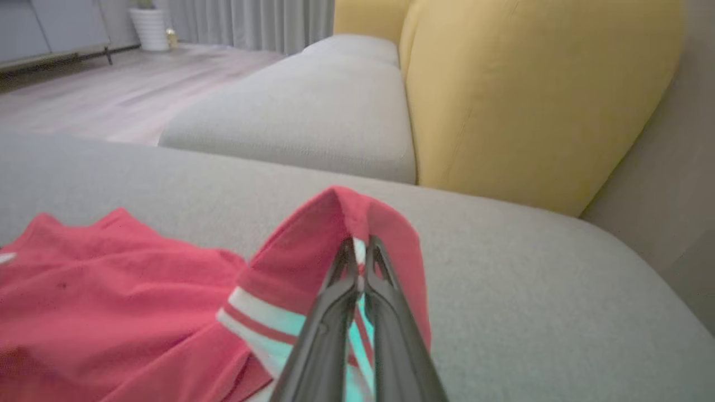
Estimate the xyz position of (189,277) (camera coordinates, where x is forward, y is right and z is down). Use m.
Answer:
(0.180, -0.111, 0.036)

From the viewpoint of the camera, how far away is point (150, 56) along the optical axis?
8.341ft

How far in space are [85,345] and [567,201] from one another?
0.65 metres

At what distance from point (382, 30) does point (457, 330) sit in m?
2.78

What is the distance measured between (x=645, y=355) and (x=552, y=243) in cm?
14.3

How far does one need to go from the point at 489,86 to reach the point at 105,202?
1.699 feet

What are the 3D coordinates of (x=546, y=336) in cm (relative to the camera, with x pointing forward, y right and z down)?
(22.5, 15.7, 9.5)

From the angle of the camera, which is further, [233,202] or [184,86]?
[184,86]

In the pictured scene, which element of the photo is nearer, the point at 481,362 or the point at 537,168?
the point at 481,362

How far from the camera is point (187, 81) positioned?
78.57 inches

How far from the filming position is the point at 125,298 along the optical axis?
16.6 cm

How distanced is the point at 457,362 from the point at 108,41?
322.9 centimetres

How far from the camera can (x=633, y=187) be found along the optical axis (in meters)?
0.44

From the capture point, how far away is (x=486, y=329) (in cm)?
22.2

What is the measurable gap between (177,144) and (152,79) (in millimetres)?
2049

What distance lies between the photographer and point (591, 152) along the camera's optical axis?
0.44 meters

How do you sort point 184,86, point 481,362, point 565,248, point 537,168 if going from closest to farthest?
1. point 481,362
2. point 565,248
3. point 537,168
4. point 184,86

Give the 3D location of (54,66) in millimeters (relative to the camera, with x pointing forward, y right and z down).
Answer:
(2023, -2411, -1251)

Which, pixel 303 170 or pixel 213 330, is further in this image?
pixel 303 170

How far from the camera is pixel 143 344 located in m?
0.15

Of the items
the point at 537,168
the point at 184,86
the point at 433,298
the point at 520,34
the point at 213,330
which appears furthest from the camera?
the point at 184,86

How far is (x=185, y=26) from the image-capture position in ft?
10.64

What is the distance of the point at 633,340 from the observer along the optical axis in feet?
0.77
